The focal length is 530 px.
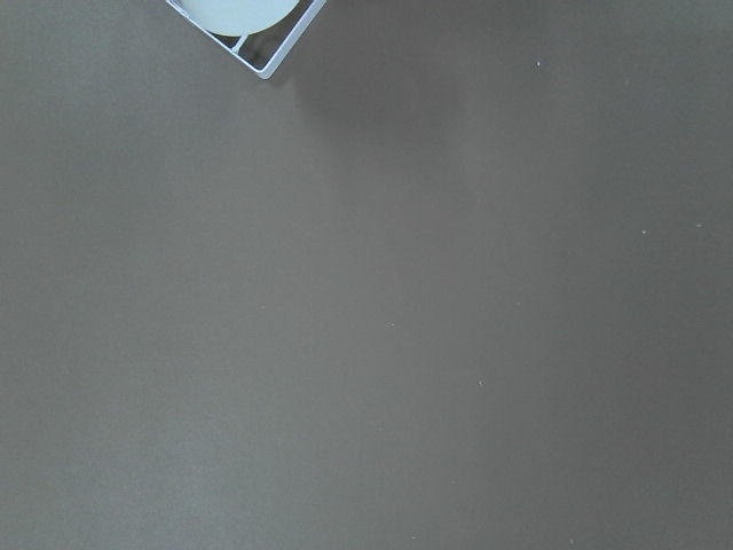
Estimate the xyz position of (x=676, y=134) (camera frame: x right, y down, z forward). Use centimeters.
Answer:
(20.7, -9.6, 35.6)

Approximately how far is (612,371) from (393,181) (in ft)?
0.657

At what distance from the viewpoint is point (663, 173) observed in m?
0.357

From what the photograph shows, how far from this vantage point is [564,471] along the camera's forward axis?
1.224ft

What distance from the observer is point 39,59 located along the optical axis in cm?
38.8

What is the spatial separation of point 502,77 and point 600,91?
6.6cm

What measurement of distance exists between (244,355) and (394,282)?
4.77 inches

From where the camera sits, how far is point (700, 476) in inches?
14.40

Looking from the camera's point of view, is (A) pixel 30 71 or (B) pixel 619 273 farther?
(A) pixel 30 71

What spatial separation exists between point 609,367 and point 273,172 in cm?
27.1

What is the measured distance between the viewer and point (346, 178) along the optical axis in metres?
0.375

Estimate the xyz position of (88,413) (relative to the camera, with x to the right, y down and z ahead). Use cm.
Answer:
(-20.8, 10.1, 39.9)

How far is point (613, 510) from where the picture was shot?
1.220 ft

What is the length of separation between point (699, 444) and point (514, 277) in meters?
0.170

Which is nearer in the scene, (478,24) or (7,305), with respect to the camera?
(478,24)

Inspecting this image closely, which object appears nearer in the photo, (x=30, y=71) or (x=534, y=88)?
(x=534, y=88)

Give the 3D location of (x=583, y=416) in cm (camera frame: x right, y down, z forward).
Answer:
(15.0, 9.6, 37.0)

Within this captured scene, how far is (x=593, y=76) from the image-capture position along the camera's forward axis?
35.8 centimetres

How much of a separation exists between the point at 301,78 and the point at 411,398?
9.38 inches

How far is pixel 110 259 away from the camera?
0.391m

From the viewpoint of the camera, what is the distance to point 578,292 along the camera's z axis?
366 millimetres
